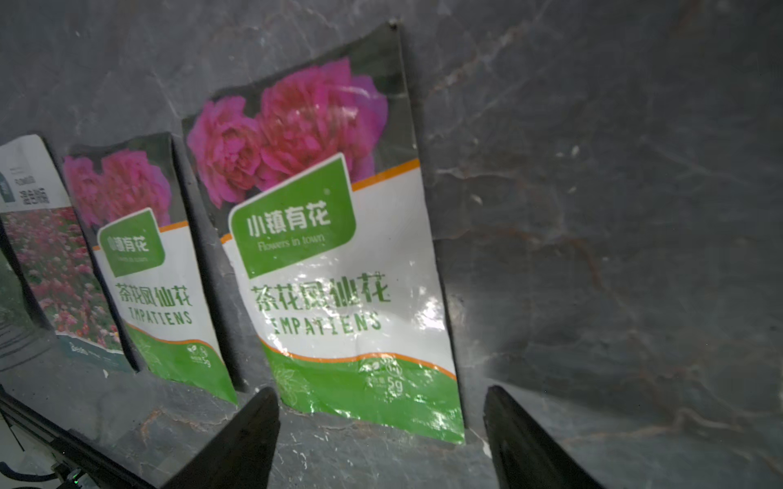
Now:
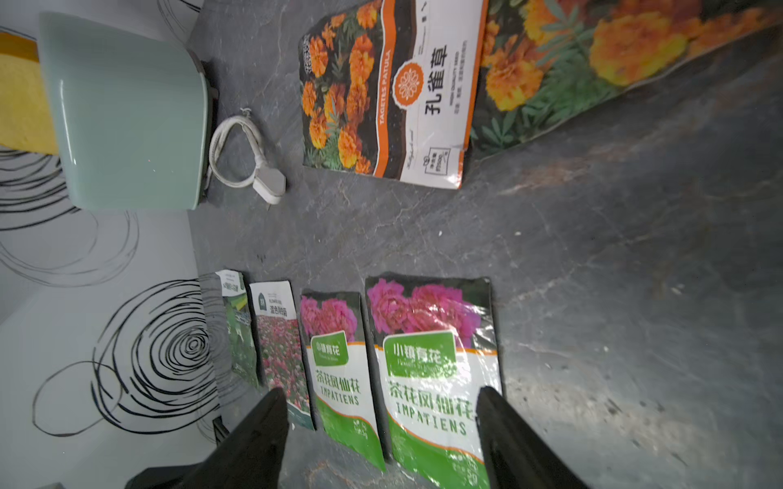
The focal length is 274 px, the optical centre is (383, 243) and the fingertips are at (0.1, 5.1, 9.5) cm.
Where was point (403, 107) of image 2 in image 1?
out of view
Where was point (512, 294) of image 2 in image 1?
[435, 77]
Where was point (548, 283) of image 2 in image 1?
[502, 39]
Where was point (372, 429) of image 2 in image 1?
[214, 352]
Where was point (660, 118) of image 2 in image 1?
out of view
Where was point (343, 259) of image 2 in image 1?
[130, 67]
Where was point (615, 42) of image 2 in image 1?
out of view
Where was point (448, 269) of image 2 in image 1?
[324, 44]
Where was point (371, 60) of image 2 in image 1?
out of view
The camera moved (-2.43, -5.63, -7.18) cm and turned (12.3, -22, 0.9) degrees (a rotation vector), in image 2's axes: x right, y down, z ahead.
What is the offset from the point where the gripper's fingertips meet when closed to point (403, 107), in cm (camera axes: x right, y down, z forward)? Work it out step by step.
In image 1: out of view, so can't triangulate
Estimated depth ≈ 17.5 cm
Right of the camera ≈ 1.3 cm
Down from the camera ≈ -8.1 cm
From the fingertips = (right, down, depth) − fingertips = (1.3, -8.1, 17.5) − (0.1, 5.1, 9.5) = (1.2, -13.2, 8.0) cm
Would the fingertips close on that exact spot? no
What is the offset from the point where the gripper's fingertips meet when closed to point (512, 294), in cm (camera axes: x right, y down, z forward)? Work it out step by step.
In image 1: (435, 77)
Lens distortion: small
With the camera's turn undone = (435, 77) rotated by (-12.3, 22, -0.9) degrees = (544, 130)
Shift in y = 130 − 294 = -164 px
Pixels from centre = 130 − 243 = -113 px
Depth = (focal length × move down − pixels from centre × move ahead) / shift = (274 × (-5.63) − (-113) × (-7.18)) / (-164) = (-1542.62 − 811.34) / (-164) = -2353.96 / (-164) = 14.4 cm
Right of the camera ≈ 6.7 cm
Down from the camera ≈ 2.5 cm
From the fingertips = (right, down, depth) − fingertips = (6.7, 2.5, 14.4) − (0.1, 5.1, 9.5) = (6.6, -2.6, 4.9) cm
Would the fingertips close on that exact spot? no
